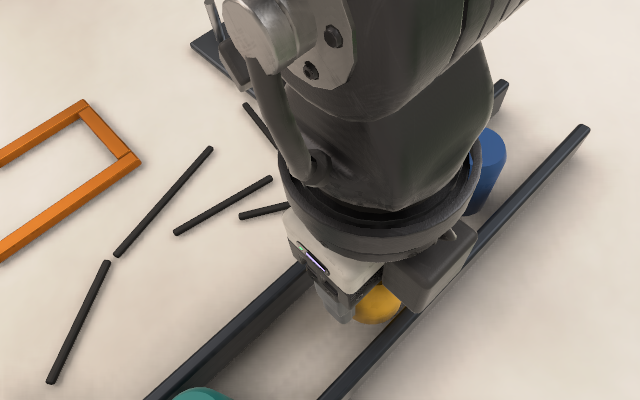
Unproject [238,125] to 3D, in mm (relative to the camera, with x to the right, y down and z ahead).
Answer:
(-74, -68, 395)

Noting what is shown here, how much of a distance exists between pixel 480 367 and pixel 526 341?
0.036 metres

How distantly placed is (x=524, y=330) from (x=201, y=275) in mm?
228

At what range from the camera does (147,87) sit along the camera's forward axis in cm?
42.9

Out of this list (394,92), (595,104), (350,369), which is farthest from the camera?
(595,104)

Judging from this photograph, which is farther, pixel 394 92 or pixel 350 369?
pixel 350 369

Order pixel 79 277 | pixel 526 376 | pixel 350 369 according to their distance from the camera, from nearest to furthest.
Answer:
pixel 350 369 < pixel 526 376 < pixel 79 277

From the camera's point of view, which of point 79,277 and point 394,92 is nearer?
point 394,92

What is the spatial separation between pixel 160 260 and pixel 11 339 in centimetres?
11.3

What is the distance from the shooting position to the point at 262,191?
35.6 centimetres

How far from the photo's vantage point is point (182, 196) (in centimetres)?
36.0

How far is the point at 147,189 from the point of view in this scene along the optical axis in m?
0.366

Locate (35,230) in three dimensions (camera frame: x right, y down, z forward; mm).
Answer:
(-226, 24, 344)

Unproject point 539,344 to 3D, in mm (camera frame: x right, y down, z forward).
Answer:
(142, 94, 281)

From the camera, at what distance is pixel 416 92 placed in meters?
0.083

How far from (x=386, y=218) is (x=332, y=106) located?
55 mm

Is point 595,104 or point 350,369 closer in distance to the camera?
point 350,369

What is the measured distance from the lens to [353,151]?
115 mm

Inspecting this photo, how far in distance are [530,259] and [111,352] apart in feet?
0.987

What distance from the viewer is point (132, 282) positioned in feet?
1.061

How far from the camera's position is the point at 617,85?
0.386 metres

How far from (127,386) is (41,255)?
13.3 cm

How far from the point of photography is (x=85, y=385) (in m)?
0.288
